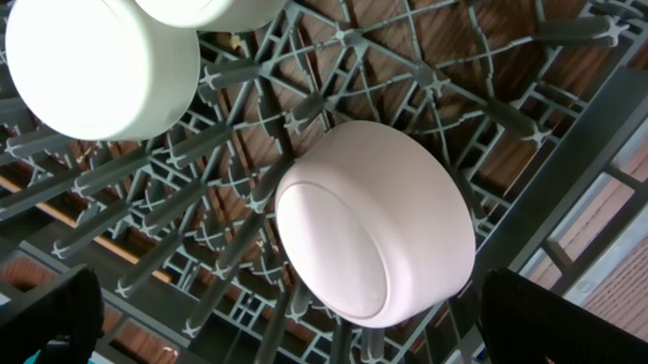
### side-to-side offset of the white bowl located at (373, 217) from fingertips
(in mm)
It's 38mm to the right.

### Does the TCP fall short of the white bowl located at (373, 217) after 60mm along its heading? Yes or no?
yes

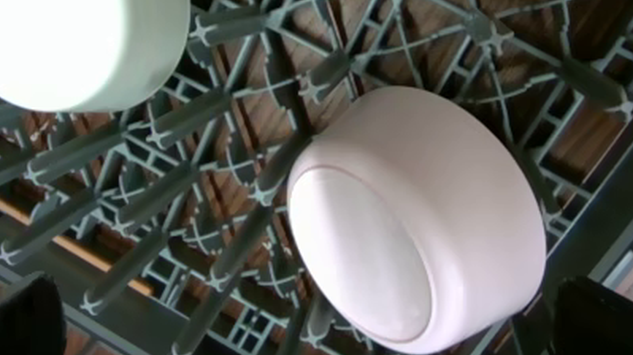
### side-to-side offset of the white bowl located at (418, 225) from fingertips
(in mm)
It's 39mm to the right.

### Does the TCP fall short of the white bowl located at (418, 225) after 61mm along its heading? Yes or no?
yes

